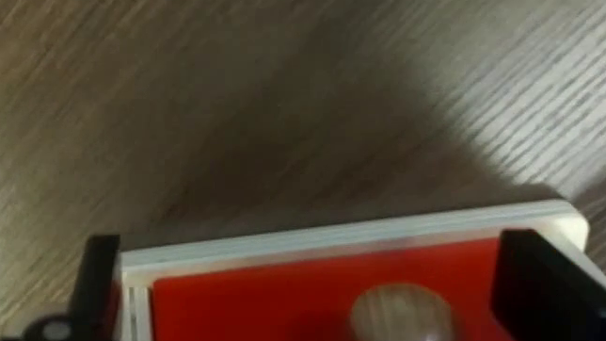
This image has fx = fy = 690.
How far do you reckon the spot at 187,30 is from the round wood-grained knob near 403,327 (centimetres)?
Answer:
It's about 9 centimetres.
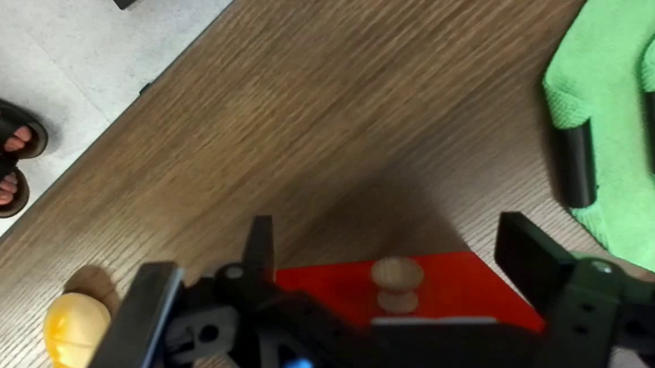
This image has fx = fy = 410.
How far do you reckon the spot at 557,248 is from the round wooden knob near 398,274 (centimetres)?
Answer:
It's about 9 centimetres.
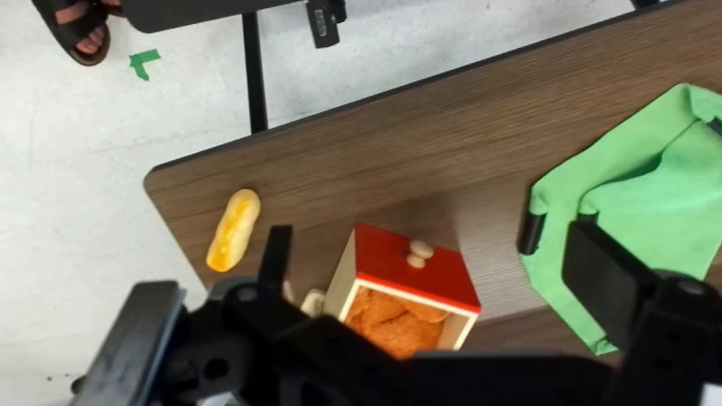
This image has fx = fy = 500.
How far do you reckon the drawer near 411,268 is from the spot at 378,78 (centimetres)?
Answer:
It's about 86 centimetres.
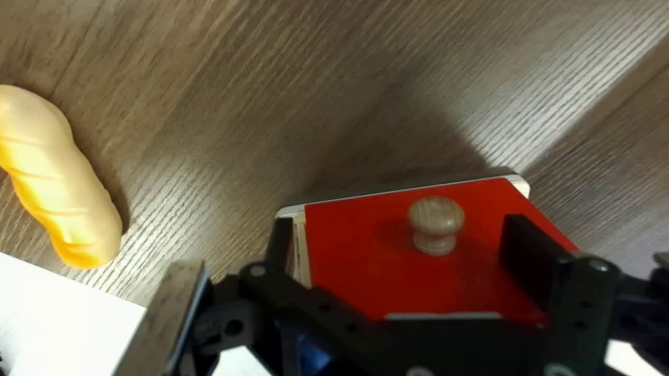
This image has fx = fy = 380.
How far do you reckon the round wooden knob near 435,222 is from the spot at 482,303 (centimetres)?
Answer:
It's about 3 centimetres.
